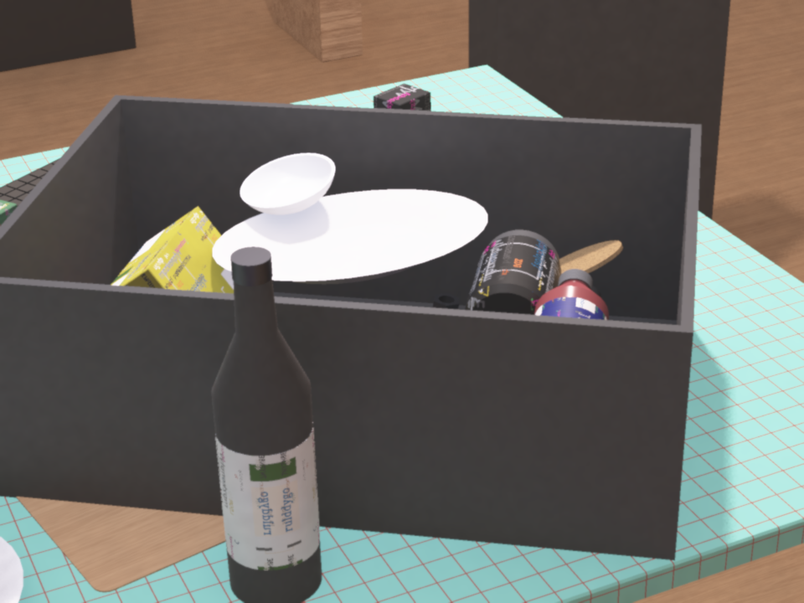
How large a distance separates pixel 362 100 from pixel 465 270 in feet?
1.96

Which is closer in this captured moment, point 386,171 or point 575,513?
point 575,513

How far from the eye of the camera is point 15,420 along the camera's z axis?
1360 millimetres

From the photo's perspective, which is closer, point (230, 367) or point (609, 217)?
point (230, 367)

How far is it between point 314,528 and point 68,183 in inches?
17.98

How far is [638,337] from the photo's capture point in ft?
3.97

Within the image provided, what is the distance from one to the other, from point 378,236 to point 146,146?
310mm

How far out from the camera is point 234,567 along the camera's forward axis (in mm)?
1265

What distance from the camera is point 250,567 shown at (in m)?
1.25

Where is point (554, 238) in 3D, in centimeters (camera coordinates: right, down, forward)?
(15.7, -6.5, 162.0)

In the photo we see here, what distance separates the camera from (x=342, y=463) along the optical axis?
1321 millimetres

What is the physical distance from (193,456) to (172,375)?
0.265 feet

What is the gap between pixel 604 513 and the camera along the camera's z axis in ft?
4.26

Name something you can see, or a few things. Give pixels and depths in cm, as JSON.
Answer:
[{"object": "bottle", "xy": [265, 448], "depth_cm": 118.9}, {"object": "plate", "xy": [358, 234], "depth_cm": 150.5}]

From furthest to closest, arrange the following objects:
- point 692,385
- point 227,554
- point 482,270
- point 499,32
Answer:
1. point 499,32
2. point 692,385
3. point 482,270
4. point 227,554

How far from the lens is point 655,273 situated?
161.9 cm

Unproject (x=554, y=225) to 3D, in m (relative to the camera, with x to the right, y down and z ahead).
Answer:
(0.155, -0.077, 1.613)

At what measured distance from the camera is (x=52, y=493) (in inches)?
54.89
